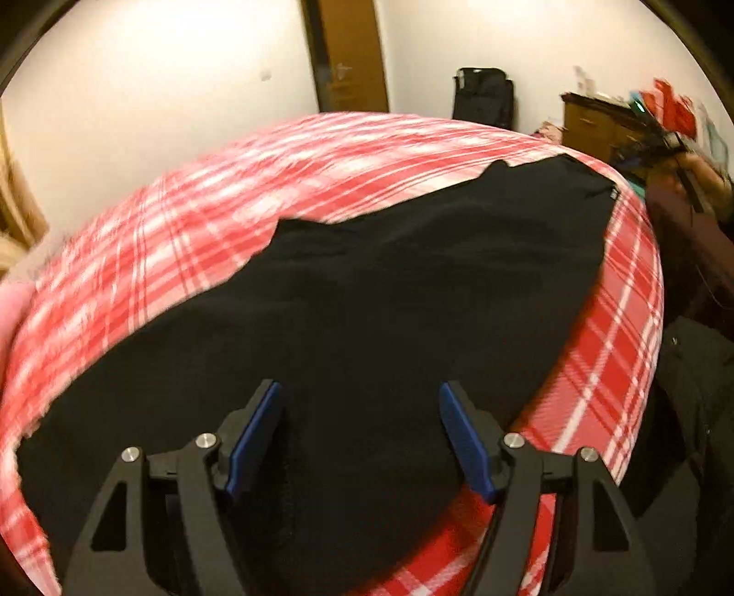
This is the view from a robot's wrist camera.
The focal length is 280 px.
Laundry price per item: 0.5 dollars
Operator: Between the pants at (367, 298) and pixel (405, 90), which is nearer the lens? Tell me briefly.
Robot: I'd say the pants at (367, 298).
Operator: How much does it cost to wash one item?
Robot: It costs 0.5 dollars to wash one item.
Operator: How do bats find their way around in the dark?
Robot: Many bats use echolocation, making high-pitched sounds and listening for the echoes.
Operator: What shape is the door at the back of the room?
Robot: a tall rectangle
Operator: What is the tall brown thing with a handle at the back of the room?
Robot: a wooden door
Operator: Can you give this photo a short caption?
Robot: Gripper over dark cloth on a bed
